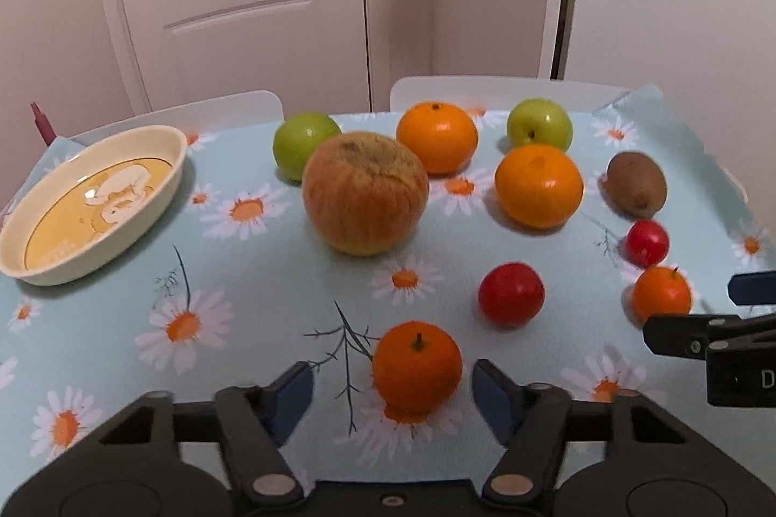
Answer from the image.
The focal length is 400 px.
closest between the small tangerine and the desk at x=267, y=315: The small tangerine.
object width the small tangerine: 3.7 centimetres.
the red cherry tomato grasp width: 3.4 centimetres.
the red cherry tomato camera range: 18.5 centimetres.
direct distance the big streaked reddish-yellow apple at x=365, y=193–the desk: 8.3 centimetres.
